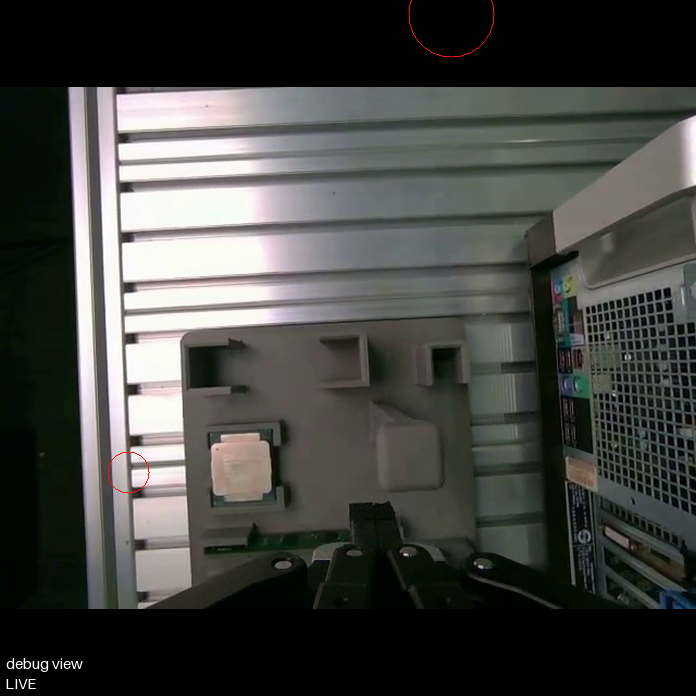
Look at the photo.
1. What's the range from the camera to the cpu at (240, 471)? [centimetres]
about 31.1 centimeters
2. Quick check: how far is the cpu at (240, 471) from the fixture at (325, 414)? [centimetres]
about 7.4 centimeters
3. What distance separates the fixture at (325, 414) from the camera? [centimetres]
about 32.9 centimeters
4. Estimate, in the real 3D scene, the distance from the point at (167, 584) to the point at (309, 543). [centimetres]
about 12.0 centimeters
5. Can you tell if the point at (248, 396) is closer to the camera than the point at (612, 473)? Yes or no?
no
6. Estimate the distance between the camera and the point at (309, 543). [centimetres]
about 30.8 centimeters
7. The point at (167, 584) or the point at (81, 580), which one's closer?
the point at (167, 584)
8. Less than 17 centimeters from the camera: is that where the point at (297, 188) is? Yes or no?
no
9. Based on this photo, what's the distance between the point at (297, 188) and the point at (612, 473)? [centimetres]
about 29.8 centimeters
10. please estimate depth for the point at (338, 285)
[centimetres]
about 33.9 centimeters
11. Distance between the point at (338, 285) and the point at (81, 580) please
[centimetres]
about 125.4 centimeters
